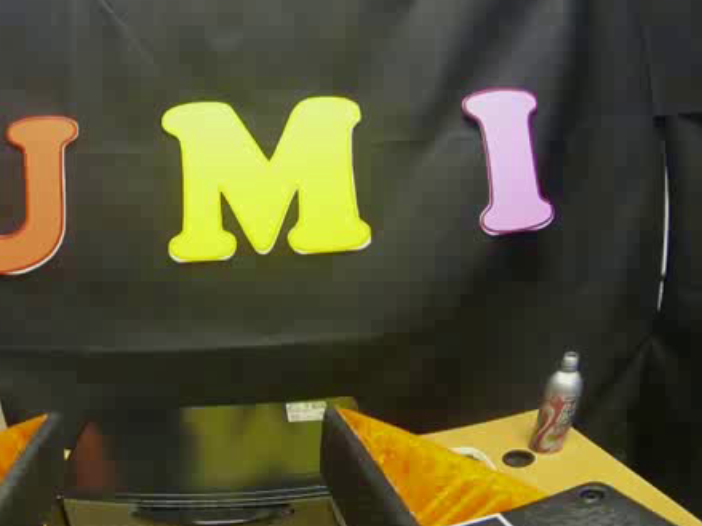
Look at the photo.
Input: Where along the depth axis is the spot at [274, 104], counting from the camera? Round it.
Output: About 76 cm.
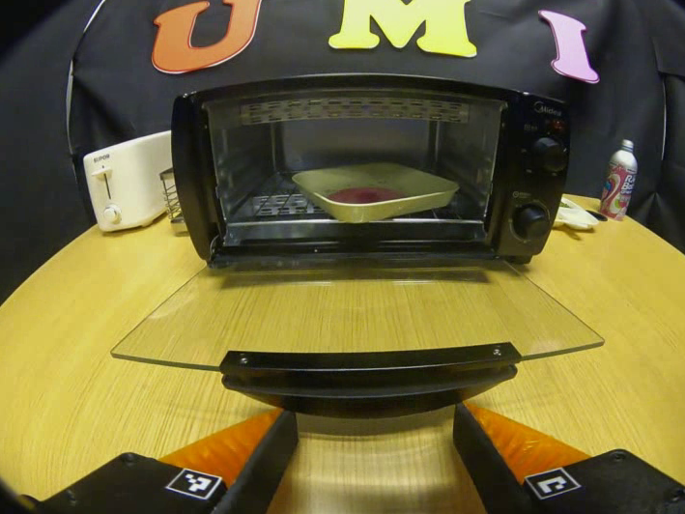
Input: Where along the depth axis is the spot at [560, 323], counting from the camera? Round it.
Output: About 19 cm.
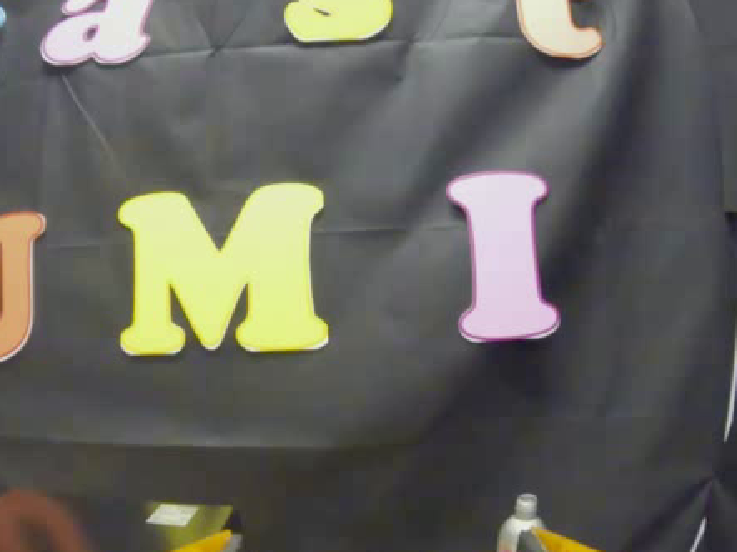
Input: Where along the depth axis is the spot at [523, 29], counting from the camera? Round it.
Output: About 85 cm.
